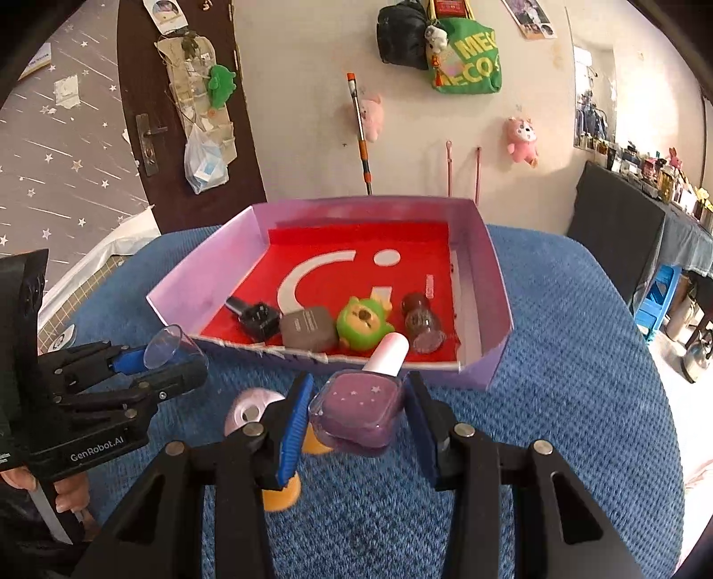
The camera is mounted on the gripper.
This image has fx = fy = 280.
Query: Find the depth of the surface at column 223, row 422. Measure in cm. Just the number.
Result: 19.0
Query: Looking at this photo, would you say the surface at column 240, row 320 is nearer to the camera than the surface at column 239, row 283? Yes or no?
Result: Yes
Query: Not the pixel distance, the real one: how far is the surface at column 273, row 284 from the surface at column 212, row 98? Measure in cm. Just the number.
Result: 118.1
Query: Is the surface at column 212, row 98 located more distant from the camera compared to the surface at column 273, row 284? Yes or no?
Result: Yes
